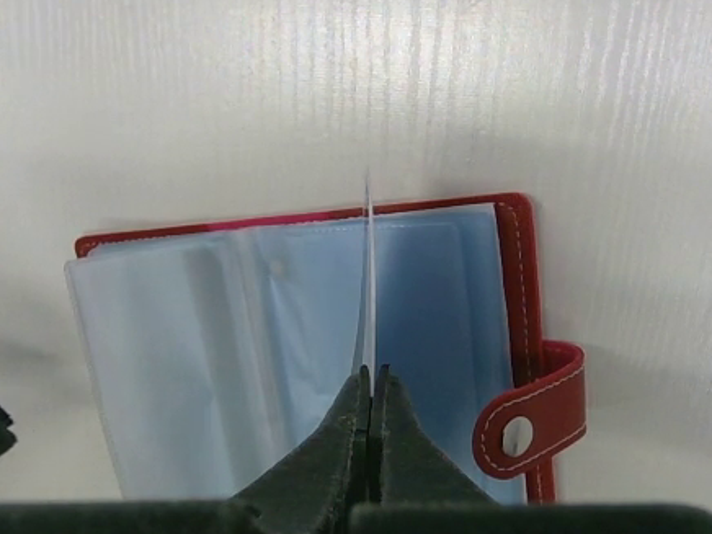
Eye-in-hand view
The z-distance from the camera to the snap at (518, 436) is 0.153 m.
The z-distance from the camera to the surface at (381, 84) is 0.180 m.
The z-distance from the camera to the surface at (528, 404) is 0.151 m.
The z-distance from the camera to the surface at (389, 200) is 0.185 m.
